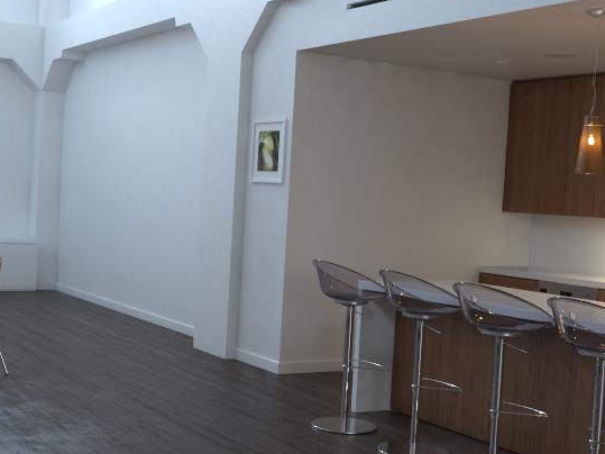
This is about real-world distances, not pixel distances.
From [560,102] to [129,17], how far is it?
14.6 feet

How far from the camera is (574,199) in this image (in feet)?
27.0

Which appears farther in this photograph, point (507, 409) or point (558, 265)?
point (558, 265)

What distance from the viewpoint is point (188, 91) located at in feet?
31.8

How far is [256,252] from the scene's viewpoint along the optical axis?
26.5ft

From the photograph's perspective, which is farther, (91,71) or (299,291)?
(91,71)

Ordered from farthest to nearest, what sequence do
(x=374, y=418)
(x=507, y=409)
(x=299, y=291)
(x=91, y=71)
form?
(x=91, y=71)
(x=299, y=291)
(x=374, y=418)
(x=507, y=409)

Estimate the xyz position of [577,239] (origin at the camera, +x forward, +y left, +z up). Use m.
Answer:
(8.66, -2.36, -0.11)

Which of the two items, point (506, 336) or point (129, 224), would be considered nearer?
point (506, 336)

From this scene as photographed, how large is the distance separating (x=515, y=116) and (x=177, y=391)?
3.97 meters

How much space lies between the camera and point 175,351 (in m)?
8.51

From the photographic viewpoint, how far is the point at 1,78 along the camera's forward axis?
12.6 m

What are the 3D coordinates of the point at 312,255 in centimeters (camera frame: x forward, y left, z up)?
(785, -8, -23)

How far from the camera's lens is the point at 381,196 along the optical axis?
26.8ft

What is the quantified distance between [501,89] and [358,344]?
3341mm

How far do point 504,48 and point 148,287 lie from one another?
481 centimetres

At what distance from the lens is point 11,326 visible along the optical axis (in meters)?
9.37

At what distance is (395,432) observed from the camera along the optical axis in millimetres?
6033

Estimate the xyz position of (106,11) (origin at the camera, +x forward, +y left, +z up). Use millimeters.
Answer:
(10755, 2135, 2336)

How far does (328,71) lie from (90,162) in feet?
16.1

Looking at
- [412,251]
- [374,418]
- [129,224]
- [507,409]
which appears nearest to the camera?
[507,409]

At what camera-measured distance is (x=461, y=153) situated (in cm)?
862

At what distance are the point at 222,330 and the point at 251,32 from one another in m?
2.47
